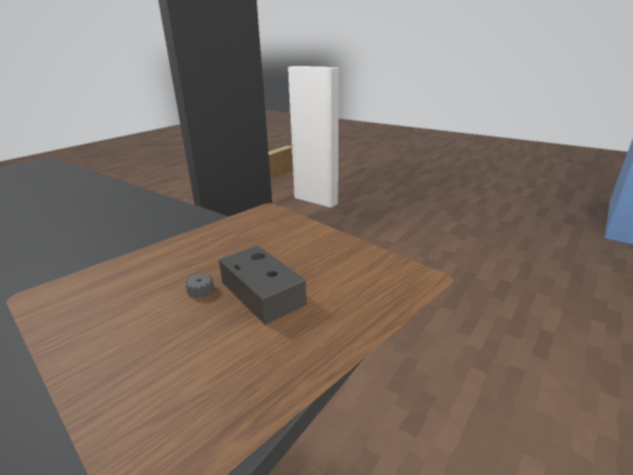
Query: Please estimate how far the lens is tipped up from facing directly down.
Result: approx. 62°
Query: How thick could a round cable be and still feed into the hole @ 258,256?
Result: approx. 2.0 cm
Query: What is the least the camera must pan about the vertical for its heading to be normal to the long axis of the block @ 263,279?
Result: approx. 52°
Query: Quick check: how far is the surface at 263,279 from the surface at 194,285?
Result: approx. 10.2 cm
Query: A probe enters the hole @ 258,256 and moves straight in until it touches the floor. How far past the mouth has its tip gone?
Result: approx. 0.6 cm
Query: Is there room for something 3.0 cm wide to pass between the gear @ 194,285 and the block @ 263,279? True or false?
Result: false
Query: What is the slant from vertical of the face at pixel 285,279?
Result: approx. 90°
